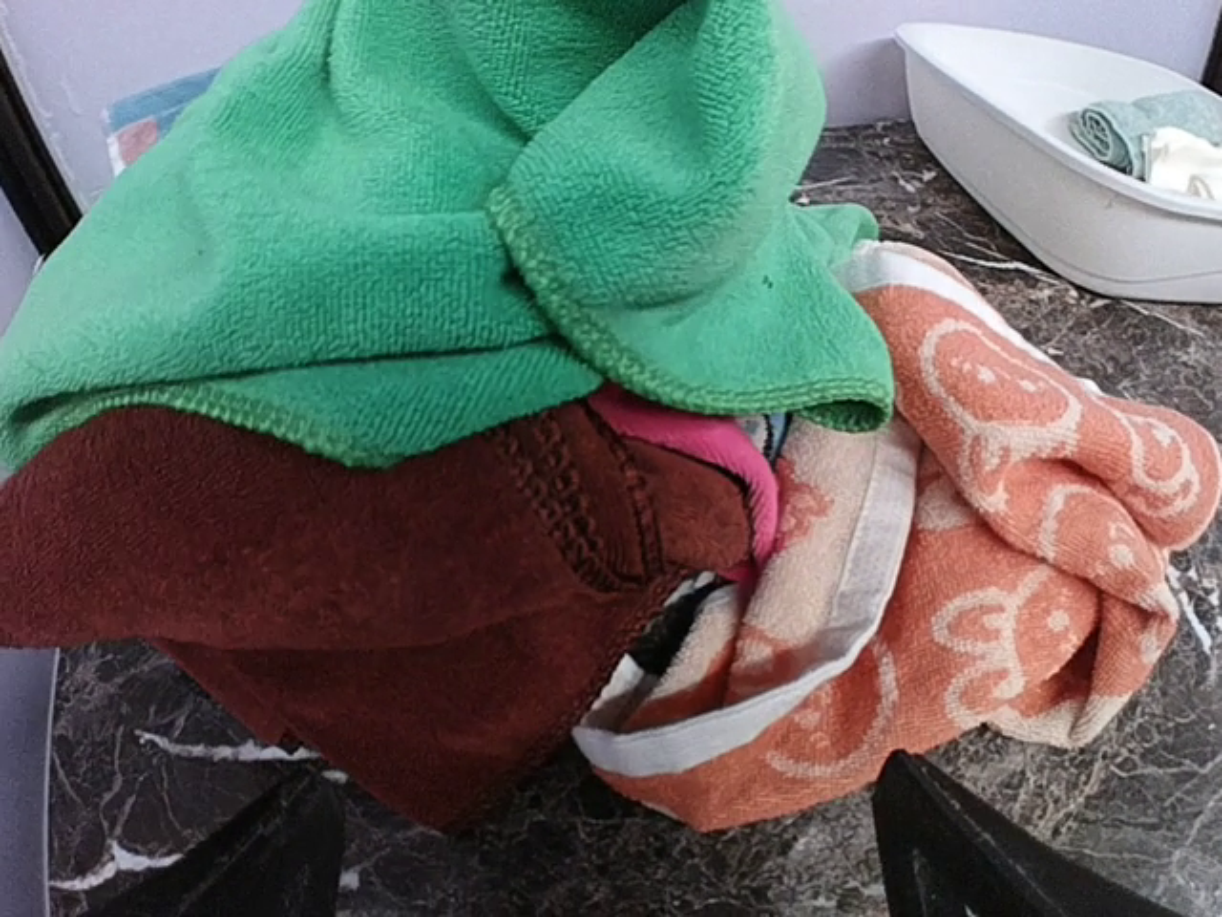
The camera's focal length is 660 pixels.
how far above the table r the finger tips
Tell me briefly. The tool tip's height over the table is 0.078 m.
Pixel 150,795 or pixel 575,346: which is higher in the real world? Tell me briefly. Of pixel 150,795 and pixel 575,346, pixel 575,346 is higher.
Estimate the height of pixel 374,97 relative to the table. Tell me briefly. Pixel 374,97 is 0.150 m above the table.
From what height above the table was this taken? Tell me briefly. The lens's height over the table is 0.184 m.
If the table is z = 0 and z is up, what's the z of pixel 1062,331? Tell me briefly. Pixel 1062,331 is 0.000 m above the table.
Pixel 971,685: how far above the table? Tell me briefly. Pixel 971,685 is 0.028 m above the table.
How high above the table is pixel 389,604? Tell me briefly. Relative to the table, the height of pixel 389,604 is 0.079 m.
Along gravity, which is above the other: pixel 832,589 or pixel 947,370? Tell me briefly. Of pixel 832,589 and pixel 947,370, pixel 947,370 is higher.
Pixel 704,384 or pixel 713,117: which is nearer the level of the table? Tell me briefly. The one that's lower is pixel 704,384.
